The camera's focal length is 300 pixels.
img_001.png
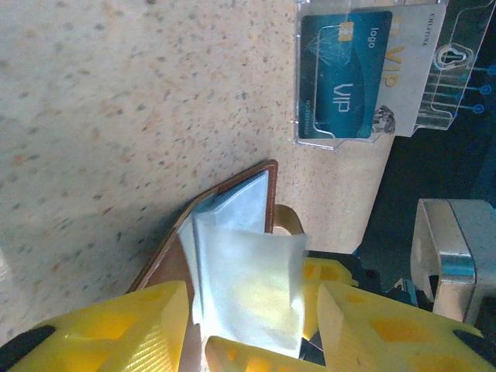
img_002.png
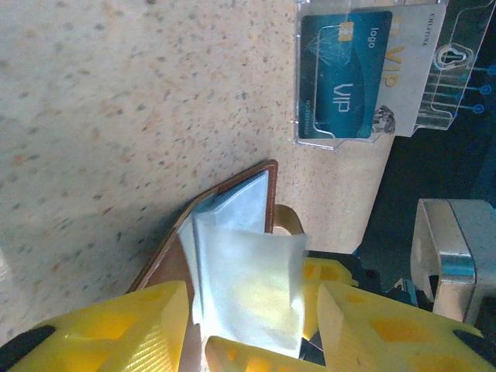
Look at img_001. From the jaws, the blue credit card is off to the right as seen in the photo.
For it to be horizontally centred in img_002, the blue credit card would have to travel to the left.
